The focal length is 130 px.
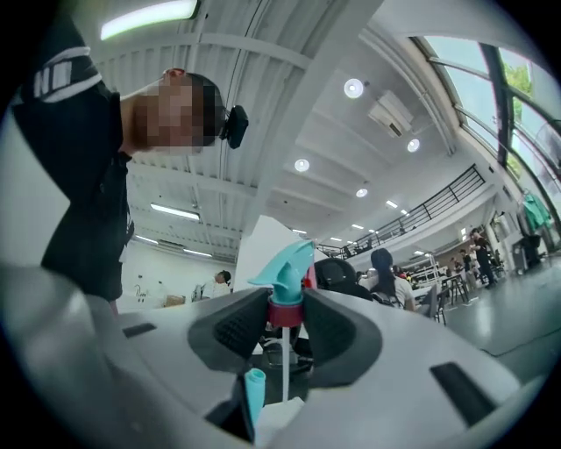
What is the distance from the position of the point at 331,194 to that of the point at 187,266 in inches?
300.24

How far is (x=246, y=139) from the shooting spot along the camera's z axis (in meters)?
1.498

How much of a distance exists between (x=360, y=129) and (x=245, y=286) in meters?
5.879

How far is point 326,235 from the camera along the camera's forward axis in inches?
320.25

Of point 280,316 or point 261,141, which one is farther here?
point 261,141

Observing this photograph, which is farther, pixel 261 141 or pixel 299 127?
pixel 261 141

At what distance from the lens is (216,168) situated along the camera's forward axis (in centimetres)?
188.0

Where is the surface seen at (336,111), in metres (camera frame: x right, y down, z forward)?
(1.549, -3.431, 3.184)

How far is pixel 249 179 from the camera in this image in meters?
2.082

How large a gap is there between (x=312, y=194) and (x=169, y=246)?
714.3 cm

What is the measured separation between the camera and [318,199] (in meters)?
6.791

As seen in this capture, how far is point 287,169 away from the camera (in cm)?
536.7

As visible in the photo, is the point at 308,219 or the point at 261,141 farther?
the point at 308,219

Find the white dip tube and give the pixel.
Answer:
(286, 362)

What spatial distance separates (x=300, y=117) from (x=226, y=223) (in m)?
3.033

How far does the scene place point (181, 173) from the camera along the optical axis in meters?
1.895

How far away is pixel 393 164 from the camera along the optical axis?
4462mm

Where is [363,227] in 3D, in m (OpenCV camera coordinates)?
(4.241, 0.195, 6.611)
